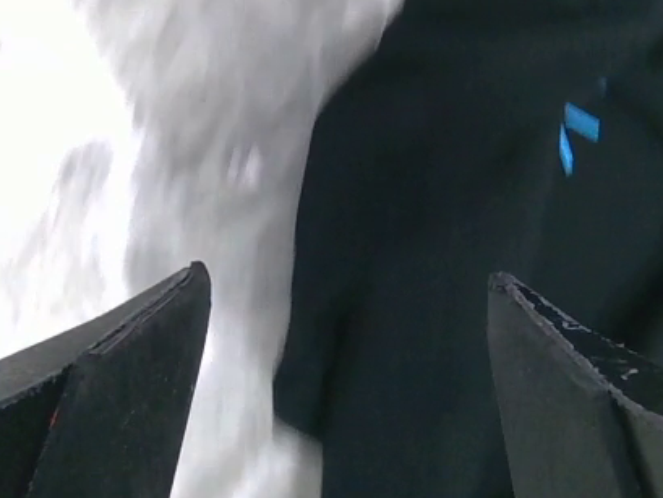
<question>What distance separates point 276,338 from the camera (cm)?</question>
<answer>24.5</answer>
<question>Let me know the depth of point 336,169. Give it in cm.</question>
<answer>23.1</answer>
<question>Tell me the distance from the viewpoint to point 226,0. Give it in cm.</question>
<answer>21.2</answer>
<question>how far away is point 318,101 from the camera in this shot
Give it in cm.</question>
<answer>22.8</answer>
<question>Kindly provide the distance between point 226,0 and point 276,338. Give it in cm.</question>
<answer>12.3</answer>
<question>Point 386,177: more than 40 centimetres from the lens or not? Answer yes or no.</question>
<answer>No</answer>
